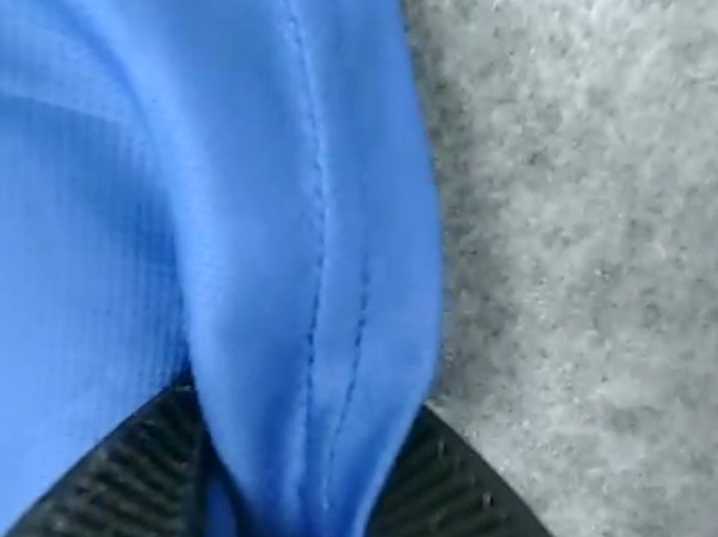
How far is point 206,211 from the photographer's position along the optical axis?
0.336 feet

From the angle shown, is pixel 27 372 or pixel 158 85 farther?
pixel 27 372

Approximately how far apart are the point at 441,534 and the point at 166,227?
0.061 meters

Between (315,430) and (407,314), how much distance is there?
0.069ft

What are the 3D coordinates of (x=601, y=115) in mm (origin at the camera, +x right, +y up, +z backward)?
(36, 23, -113)

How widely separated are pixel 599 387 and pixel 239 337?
64mm

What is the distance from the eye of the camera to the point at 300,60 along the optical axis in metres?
0.103

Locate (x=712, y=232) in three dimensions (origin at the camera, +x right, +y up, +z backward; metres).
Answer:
(0.055, 0.006, -0.120)

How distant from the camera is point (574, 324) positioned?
12.6cm

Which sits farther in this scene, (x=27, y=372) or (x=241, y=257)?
(x=27, y=372)

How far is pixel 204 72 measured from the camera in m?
0.102

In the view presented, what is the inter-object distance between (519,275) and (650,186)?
0.024m

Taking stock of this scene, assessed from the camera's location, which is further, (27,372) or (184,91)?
(27,372)

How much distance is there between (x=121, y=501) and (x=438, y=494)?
0.040m

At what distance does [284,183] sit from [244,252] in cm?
1.1

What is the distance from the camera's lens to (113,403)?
0.128 meters

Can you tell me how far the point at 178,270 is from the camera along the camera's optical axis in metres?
0.119

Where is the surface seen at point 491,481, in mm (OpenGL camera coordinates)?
(17, -28, -100)

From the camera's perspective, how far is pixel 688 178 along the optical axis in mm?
117

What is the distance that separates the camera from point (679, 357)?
128 mm

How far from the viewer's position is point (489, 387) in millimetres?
131
